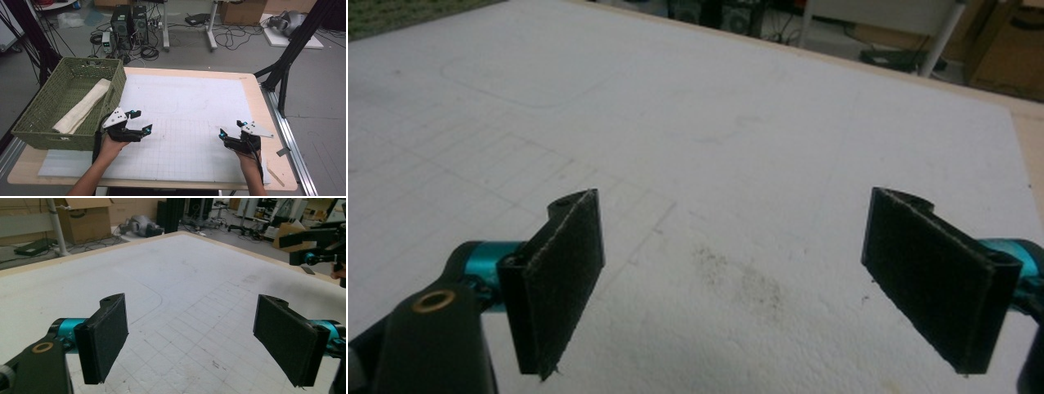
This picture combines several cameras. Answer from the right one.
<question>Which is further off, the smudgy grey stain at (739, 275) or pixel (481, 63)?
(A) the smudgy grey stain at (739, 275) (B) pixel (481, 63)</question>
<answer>(B)</answer>
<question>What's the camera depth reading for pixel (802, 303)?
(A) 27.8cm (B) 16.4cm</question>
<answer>(B)</answer>
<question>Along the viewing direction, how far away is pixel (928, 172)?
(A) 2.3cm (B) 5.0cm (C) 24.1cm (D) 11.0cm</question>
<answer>(C)</answer>
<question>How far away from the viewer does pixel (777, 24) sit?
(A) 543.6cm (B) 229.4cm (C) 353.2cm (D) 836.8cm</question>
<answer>(B)</answer>
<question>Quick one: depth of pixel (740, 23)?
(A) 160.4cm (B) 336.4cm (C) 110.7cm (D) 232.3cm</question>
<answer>(A)</answer>
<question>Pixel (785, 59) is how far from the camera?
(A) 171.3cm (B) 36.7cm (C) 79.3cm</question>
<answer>(B)</answer>
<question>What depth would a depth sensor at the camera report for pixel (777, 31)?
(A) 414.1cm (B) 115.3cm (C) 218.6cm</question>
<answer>(C)</answer>
